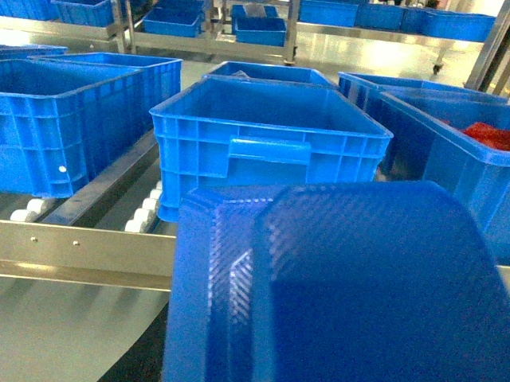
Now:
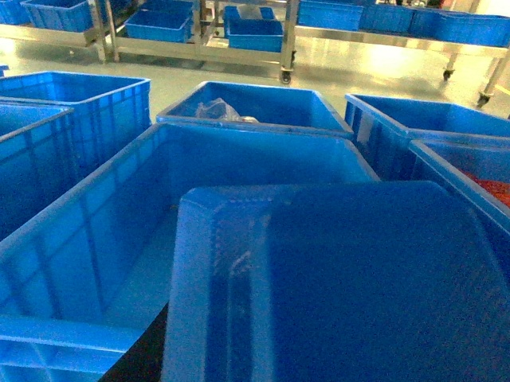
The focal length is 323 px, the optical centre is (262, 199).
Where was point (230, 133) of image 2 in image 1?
[253, 85]
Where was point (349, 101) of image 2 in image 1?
[341, 77]
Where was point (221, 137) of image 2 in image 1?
[248, 88]
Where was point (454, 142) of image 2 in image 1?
[412, 93]
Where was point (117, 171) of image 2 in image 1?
[193, 93]
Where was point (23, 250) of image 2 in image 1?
[169, 108]
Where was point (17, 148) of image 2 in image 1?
[120, 87]
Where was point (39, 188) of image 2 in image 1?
[126, 118]
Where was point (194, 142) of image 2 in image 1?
[229, 91]
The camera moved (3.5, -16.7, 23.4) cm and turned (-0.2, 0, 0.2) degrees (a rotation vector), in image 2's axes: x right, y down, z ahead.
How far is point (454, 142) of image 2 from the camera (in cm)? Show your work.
In image 1: (412, 93)
Lens distortion: small
Without the rotation = (412, 93) rotated by (0.2, 0, -0.2) degrees = (412, 91)
Disparity in y = 91 - 142 = -51 px
Pixels from centre = 91 - 199 = -108 px
Depth = (focal length * move down - pixels from centre * move ahead) / disparity = (323 * (-16.7) - (-108) * 23.4) / (-51) = (-5394.1 - (-2527.2)) / (-51) = -2866.9 / (-51) = 56.2 cm
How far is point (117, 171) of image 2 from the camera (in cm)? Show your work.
In image 1: (193, 93)
Lens distortion: small
Without the rotation = (193, 93) rotated by (0.2, 0, -0.2) degrees = (193, 92)
Disparity in y = 92 - 171 = -79 px
Pixels from centre = 92 - 199 = -107 px
Depth = (focal length * move down - pixels from centre * move ahead) / disparity = (323 * (-16.7) - (-107) * 23.4) / (-79) = (-5394.1 - (-2503.8)) / (-79) = -2890.3 / (-79) = 36.6 cm
